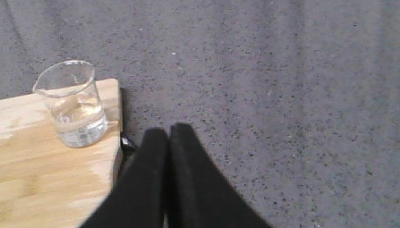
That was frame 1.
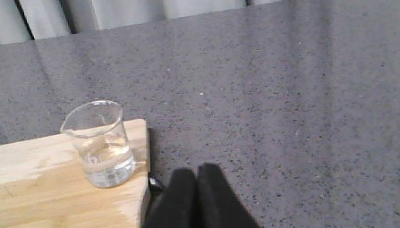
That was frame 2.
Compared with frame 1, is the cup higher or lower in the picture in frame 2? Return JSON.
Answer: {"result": "lower"}
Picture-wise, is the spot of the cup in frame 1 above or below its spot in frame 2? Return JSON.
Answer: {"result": "above"}
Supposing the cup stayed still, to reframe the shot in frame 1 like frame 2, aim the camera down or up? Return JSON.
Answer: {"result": "up"}
